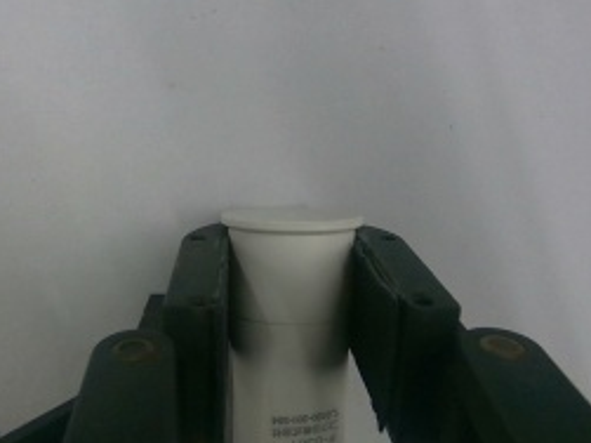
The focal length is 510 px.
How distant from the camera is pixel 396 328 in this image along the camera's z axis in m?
0.07

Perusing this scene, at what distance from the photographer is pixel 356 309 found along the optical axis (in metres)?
0.09

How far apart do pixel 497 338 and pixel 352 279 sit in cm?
2.4

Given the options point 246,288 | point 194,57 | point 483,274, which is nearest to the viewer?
point 246,288

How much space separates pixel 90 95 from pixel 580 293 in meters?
0.13

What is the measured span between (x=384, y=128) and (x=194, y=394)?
72 mm

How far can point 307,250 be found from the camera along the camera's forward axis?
8.0 cm

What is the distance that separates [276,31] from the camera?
106mm

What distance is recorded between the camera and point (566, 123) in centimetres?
13.0

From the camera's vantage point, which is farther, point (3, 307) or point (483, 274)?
point (483, 274)

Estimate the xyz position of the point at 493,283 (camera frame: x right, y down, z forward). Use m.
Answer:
(0.047, 0.015, 0.128)

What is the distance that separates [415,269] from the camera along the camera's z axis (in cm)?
8.1

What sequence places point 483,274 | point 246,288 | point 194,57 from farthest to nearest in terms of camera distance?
point 483,274
point 194,57
point 246,288

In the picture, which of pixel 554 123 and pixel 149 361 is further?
pixel 554 123

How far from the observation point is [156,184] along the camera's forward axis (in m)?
0.10

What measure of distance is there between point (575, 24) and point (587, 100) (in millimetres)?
18

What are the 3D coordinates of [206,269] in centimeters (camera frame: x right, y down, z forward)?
(-1.3, 0.7, 7.5)

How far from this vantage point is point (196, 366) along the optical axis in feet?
0.23

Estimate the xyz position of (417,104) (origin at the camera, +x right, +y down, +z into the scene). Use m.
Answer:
(0.027, -0.026, 0.117)

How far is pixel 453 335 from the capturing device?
0.239ft

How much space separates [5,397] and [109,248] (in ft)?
0.12

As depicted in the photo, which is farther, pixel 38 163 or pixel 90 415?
pixel 38 163

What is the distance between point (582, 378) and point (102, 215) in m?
0.13
